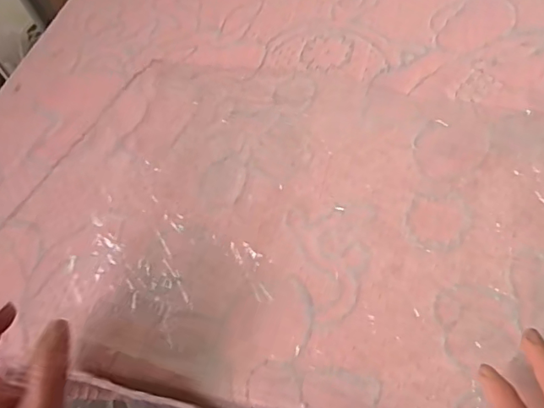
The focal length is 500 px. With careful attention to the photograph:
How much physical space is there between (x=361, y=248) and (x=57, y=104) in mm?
350

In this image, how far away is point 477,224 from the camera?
1.295 ft

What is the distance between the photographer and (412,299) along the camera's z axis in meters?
0.37

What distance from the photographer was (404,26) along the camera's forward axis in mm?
532

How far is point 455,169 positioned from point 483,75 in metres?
0.12

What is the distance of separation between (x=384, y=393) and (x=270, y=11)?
0.43 metres

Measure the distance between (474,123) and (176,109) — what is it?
28.7cm

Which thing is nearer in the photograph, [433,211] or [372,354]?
[372,354]

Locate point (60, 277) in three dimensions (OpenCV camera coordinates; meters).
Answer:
(-0.167, 0.058, 0.418)

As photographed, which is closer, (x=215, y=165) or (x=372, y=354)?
(x=372, y=354)

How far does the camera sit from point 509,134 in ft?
1.43

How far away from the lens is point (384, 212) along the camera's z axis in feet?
1.35

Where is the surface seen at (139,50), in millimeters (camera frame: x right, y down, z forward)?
(-144, -171, 564)

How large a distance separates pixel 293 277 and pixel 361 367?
8.7cm

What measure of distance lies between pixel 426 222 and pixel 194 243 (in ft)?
0.62

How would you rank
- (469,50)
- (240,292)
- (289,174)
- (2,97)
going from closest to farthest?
(240,292) < (289,174) < (469,50) < (2,97)

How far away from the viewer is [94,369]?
1.283ft

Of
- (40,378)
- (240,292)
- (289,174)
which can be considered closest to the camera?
(40,378)

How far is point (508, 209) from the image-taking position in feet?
1.30

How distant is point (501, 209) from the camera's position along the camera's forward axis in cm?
39.7

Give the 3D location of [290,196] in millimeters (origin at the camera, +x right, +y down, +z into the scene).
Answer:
(17, -7, 438)

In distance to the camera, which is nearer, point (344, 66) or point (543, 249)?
point (543, 249)

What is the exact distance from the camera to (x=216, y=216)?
1.421 ft
